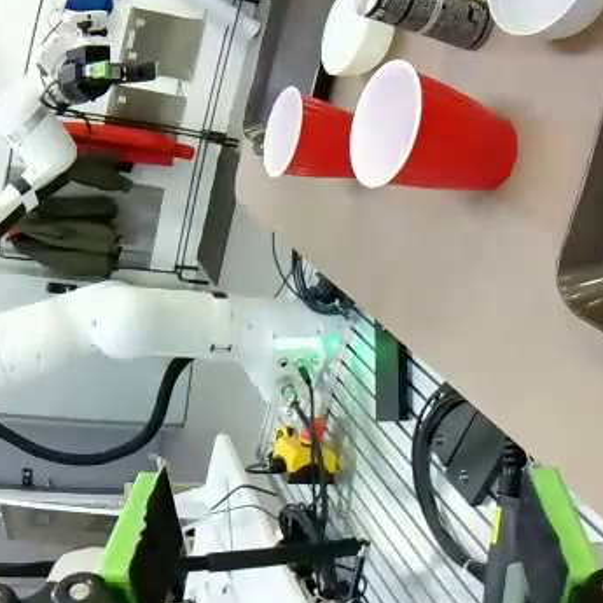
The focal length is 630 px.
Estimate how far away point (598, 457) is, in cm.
38.3
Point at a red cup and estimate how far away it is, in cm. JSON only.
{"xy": [427, 135], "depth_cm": 42.6}
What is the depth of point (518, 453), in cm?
61.8
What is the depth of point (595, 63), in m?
0.41
